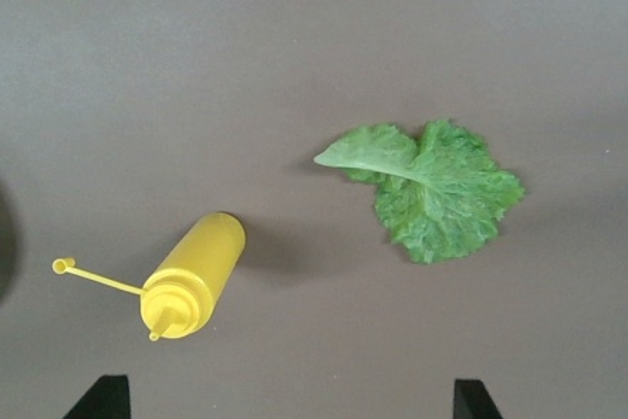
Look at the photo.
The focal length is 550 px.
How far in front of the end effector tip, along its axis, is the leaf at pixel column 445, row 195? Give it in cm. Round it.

Roughly 30 cm ahead of the tips.

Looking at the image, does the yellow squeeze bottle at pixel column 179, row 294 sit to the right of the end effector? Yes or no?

No

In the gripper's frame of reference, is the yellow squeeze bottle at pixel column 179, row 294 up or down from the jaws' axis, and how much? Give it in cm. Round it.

Move 3 cm down.

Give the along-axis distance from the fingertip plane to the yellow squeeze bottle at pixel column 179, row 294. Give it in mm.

About 182 mm.

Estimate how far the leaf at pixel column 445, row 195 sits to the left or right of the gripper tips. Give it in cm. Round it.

Something like 11 cm to the right.

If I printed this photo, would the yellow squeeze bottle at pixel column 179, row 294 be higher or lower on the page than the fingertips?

The yellow squeeze bottle at pixel column 179, row 294 is higher in the photo.

